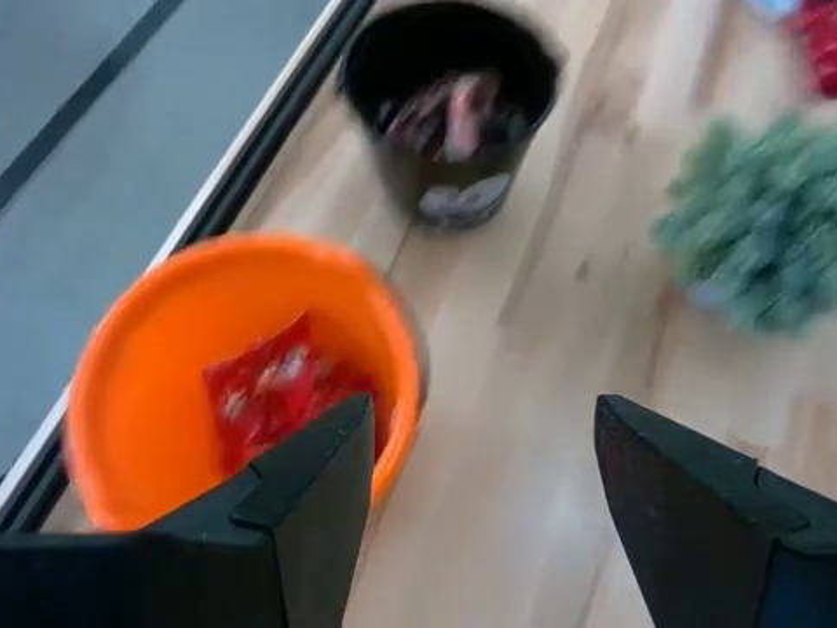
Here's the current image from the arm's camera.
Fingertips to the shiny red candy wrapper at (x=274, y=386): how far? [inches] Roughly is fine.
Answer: 10 inches in a straight line.
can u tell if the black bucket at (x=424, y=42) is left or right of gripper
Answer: left
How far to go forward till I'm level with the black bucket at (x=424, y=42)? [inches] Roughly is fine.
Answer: About 15 inches along the axis.
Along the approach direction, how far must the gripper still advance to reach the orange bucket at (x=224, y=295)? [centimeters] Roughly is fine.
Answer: Roughly 21 centimeters ahead of the tips.
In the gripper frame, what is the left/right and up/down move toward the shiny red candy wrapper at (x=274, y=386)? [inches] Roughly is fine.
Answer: The gripper should go 4 inches to the left and 4 inches down.
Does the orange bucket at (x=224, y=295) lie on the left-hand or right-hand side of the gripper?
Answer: For the orange bucket at (x=224, y=295), it's left.
